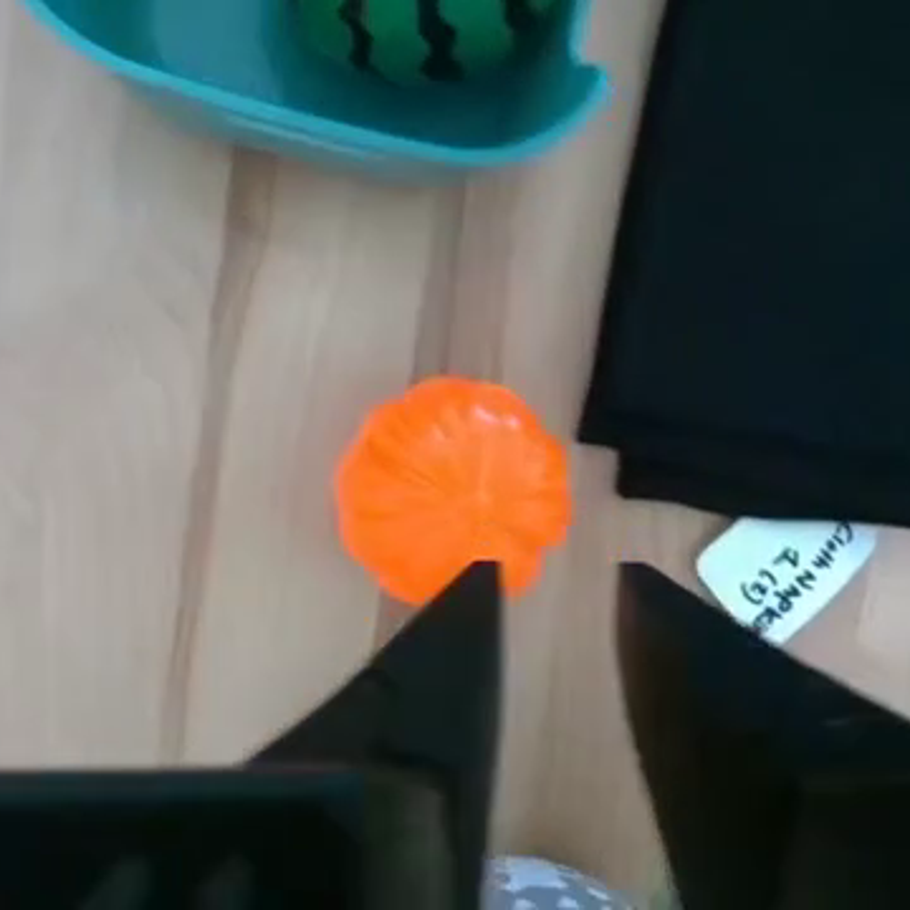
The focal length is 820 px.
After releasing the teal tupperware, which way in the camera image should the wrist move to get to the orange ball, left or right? Right
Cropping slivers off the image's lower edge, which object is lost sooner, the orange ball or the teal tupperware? The orange ball
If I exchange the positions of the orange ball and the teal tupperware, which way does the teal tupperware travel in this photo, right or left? Right
